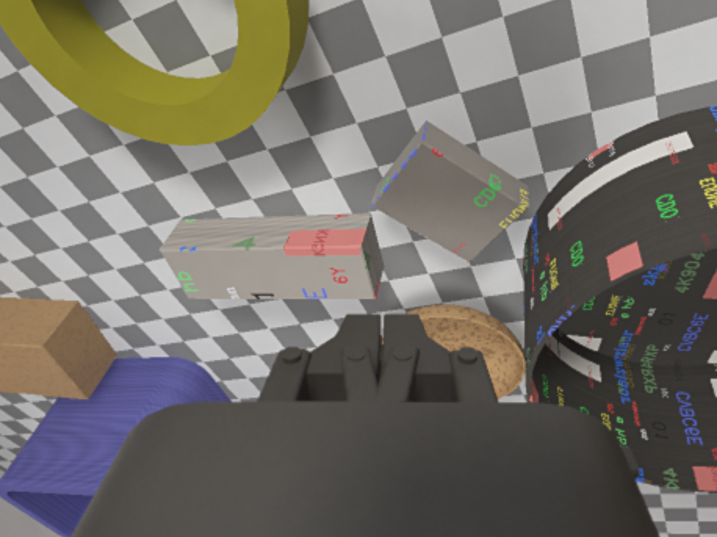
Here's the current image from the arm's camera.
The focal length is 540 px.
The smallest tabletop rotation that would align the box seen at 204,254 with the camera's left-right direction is 12°.
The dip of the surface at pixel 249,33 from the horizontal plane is 0°.
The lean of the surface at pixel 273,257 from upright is 89°.
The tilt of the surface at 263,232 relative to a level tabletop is 90°.
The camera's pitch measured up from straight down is 46°.
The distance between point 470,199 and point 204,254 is 0.132 metres.
